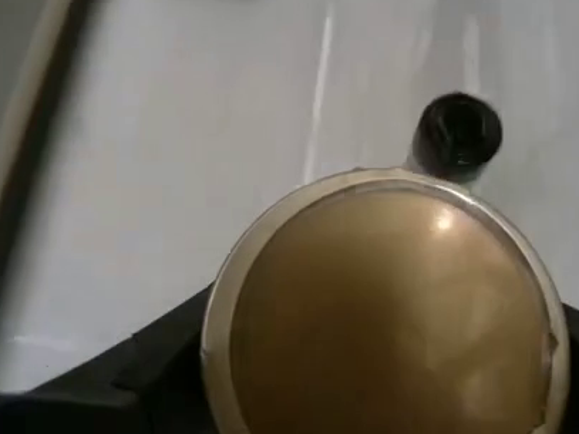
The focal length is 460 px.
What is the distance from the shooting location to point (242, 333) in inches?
2.89

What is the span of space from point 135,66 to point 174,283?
191 mm

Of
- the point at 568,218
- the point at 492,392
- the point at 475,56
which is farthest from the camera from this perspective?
the point at 475,56

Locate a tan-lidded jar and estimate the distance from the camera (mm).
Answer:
(386,335), 72 mm

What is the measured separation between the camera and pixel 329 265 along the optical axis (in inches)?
2.94

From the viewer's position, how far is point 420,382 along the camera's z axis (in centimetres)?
7.0

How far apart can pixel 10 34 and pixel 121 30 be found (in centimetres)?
149.6

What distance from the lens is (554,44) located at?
373 millimetres

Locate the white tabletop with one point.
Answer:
(181,171)

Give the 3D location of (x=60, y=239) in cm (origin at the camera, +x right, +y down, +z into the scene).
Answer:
(-16.6, 1.7, 34.8)

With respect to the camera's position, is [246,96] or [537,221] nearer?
[537,221]

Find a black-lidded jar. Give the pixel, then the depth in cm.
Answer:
[457,134], 23.4 cm

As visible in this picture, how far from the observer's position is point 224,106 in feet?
1.233

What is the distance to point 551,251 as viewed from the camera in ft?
1.030

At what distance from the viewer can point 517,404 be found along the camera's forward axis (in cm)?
6.7

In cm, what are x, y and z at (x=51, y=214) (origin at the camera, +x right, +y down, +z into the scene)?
(-17.6, -0.2, 35.5)

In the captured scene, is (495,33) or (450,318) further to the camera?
(495,33)

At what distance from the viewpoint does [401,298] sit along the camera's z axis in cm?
7.2

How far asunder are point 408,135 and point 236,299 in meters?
0.307

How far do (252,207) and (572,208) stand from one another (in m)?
0.236
